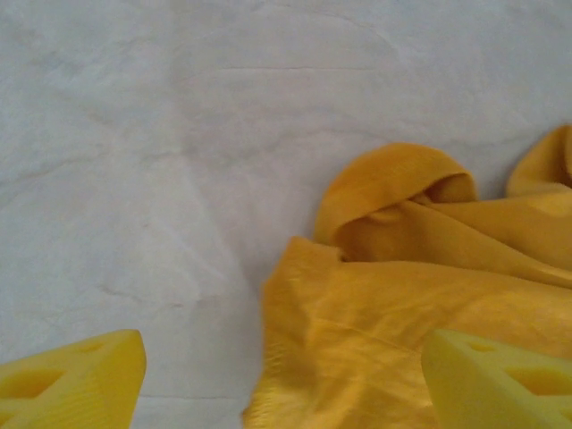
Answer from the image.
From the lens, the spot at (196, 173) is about 213 millimeters away.
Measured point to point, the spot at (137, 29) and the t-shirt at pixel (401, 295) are 228 millimeters apart.
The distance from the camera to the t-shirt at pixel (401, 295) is 152 millimeters.
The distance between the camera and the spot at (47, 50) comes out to 221 millimeters.
